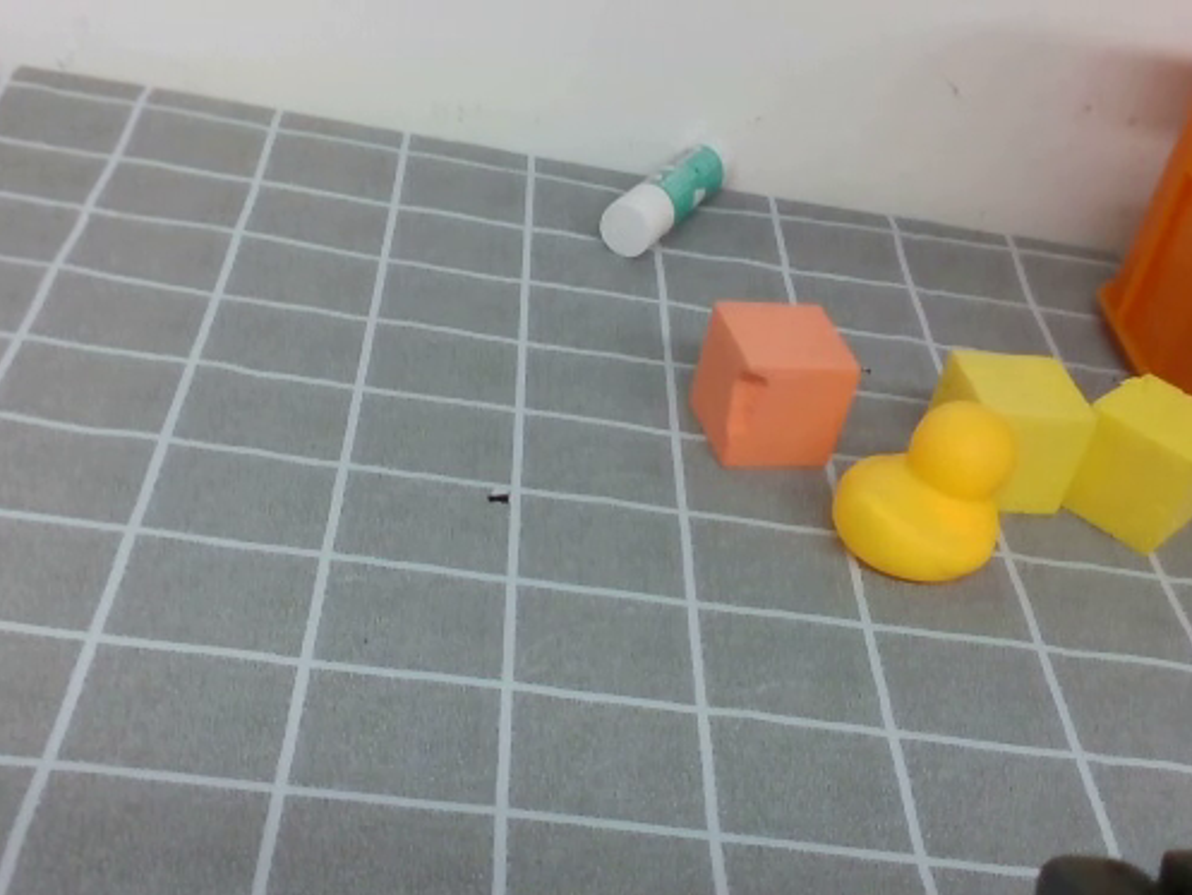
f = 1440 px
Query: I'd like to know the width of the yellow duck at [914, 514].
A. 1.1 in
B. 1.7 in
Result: B
